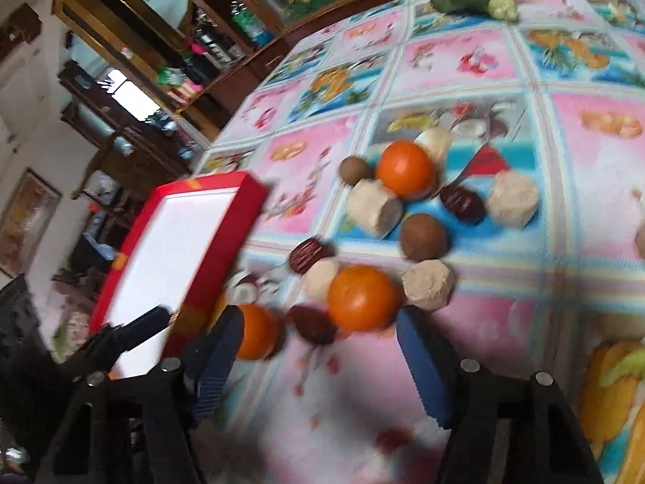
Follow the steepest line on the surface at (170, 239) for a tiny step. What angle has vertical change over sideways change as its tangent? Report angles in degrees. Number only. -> 3
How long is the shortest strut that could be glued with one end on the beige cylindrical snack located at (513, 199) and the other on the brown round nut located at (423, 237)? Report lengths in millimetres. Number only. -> 23
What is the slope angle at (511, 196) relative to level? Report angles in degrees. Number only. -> 9
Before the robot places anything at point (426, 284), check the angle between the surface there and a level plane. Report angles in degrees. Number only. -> 6
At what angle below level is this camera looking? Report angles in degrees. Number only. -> 44
